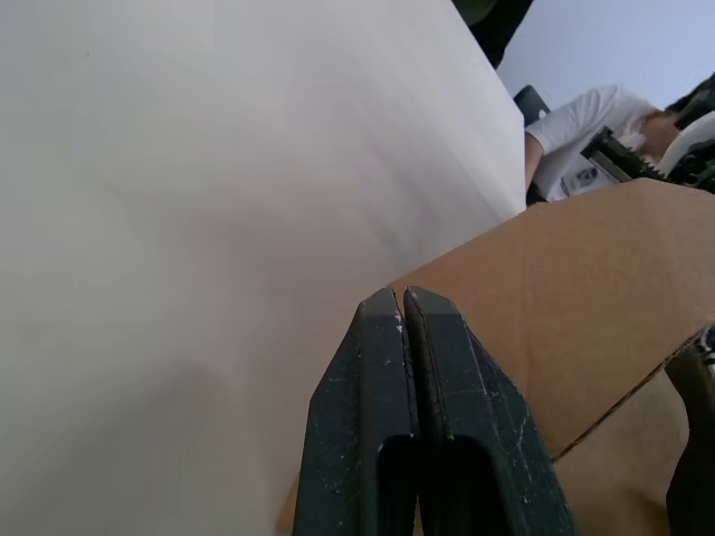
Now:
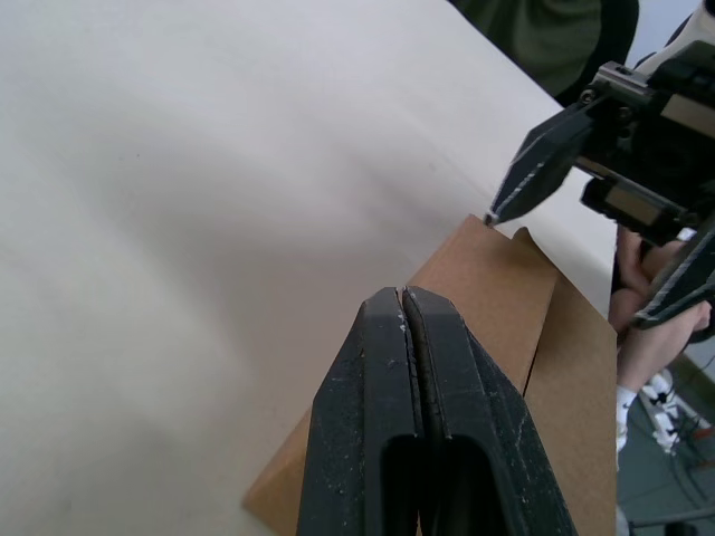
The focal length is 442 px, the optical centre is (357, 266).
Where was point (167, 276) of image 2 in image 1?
[177, 268]
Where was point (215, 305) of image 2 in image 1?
[240, 307]
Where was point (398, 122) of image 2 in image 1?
[366, 52]
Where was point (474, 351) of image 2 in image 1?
on the gripper
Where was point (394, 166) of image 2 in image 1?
[372, 111]
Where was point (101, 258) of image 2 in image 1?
[83, 243]
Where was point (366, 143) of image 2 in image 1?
[344, 77]
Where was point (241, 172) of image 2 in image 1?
[230, 106]
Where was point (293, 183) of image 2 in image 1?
[286, 126]
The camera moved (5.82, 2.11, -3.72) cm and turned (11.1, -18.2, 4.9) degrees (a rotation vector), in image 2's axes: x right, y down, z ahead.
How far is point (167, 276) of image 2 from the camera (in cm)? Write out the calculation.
In image 1: (177, 268)
Lens distortion: small
Without the rotation = (177, 268) rotated by (-11.1, 18.2, -4.9) degrees = (329, 361)
Disparity in x = 329 - 167 = 162 px
Pixels from centre = 329 - 357 = -28 px
Depth = (focal length * move right - pixels from centre * move ahead) / disparity = (442 * 5.82 - (-28) * (-3.72)) / 162 = (2572.44 - 104.16) / 162 = 2468.28 / 162 = 15.2 cm
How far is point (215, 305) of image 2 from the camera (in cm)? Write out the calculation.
In image 1: (240, 307)
Lens distortion: small
Without the rotation = (240, 307) rotated by (-11.1, 18.2, -4.9) degrees = (389, 398)
Disparity in x = 389 - 215 = 174 px
Pixels from centre = 389 - 357 = 32 px
Depth = (focal length * move right - pixels from centre * move ahead) / disparity = (442 * 5.82 - 32 * (-3.72)) / 174 = (2572.44 - (-119.04)) / 174 = 2691.48 / 174 = 15.5 cm
